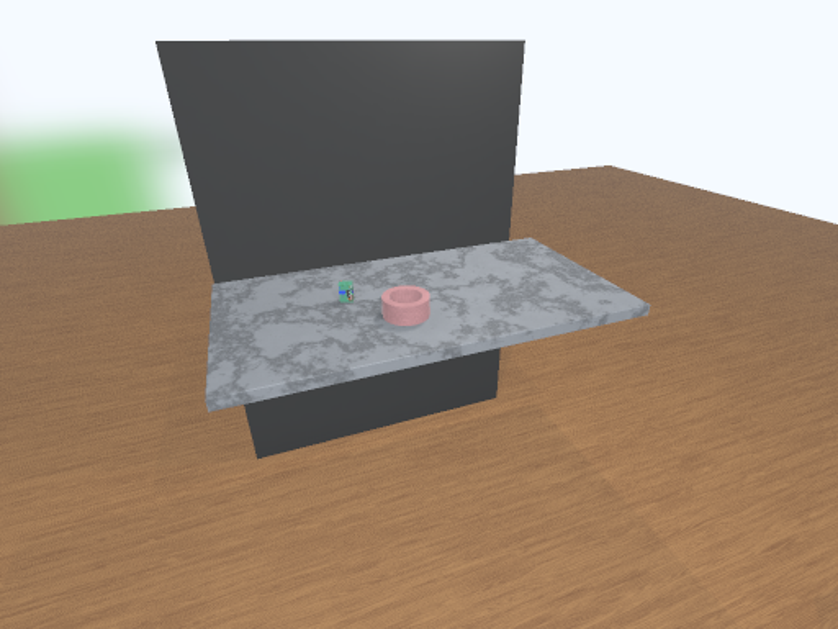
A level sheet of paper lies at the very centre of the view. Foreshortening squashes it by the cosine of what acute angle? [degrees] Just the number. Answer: 62
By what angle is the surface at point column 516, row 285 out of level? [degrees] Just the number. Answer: 0
